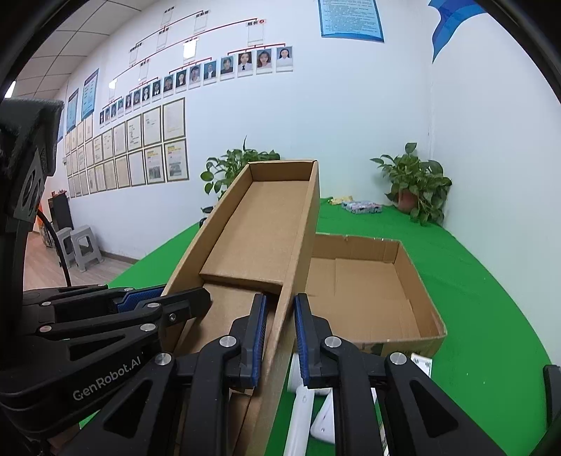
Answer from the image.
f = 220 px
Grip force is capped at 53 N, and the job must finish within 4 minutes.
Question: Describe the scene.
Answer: A black gripper is at an open brown box above a green table, with another open brown box and some white items beyond it. Leafy potted plants stand near the far end of the table. The white walls behind have framed certificates and rows of portrait photos.

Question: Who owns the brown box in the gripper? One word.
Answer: Unknown; the photo can't tell.

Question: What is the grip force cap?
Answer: 53 N

Question: How far is the narrow box at pixel (266,231) from me, looking through this camera (inches)?
Answer: 6.8

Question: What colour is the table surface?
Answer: Bright green

Question: Which has the lower depth value, the spot at (174,82) or the spot at (414,202)?
Answer: spot at (414,202)

